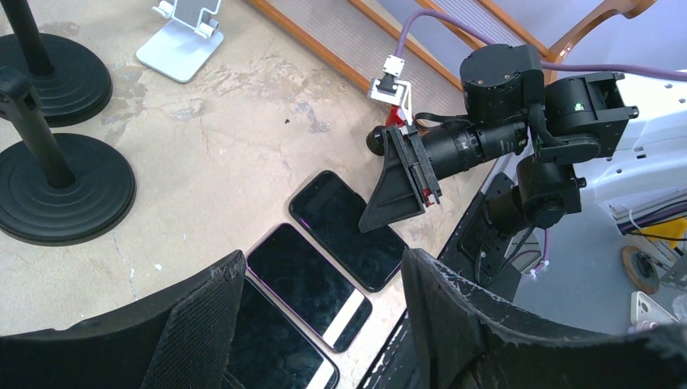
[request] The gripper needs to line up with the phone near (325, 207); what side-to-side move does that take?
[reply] Left by 2.1 centimeters.
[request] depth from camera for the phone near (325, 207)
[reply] 43.5 centimeters.
